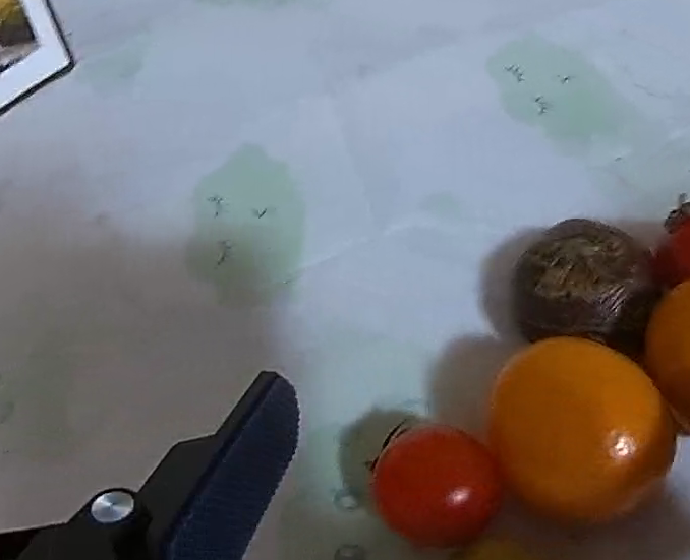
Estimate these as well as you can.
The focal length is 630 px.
Give me the depth of the surface at (387, 390). A rough figure will do. Reply in plain English.
The depth of the surface at (387, 390) is 160 mm.
Please report the distance between the lens and the surface at (359, 224). A rough figure will do. Reply in plain English.
Measured from the camera, the surface at (359, 224) is 196 mm away.
For this photo, is the surface at (239, 286) or the surface at (336, 109) closer to the camera? Reply in plain English.
Between the surface at (336, 109) and the surface at (239, 286), the nearer to the camera turns out to be the surface at (239, 286).
What depth does the camera see the surface at (60, 349) at? A rough figure will do. Reply in plain English.
From where the picture was taken, the surface at (60, 349) is about 191 mm away.
please estimate depth for the surface at (584, 154)
A rough figure will do. Reply in plain English.
Judging by eye, the surface at (584, 154) is 194 mm from the camera.
From where this photo was taken, how far away is the surface at (322, 210)? A rough figure will do. Reply in plain English.
The surface at (322, 210) lies at roughly 203 mm from the camera.
What distance separates the surface at (336, 109) from the surface at (387, 390)? A rough figure will do. Reply in plain English.
The direct distance between the surface at (336, 109) and the surface at (387, 390) works out to 122 mm.
